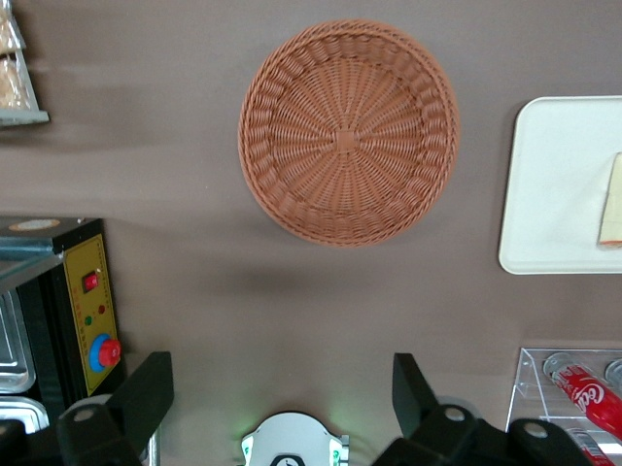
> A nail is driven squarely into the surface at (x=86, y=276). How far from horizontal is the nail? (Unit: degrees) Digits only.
2
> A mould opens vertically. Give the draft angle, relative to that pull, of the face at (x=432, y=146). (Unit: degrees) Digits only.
32
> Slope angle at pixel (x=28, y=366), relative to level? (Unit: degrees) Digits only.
18
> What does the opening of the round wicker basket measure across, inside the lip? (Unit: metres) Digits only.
0.27
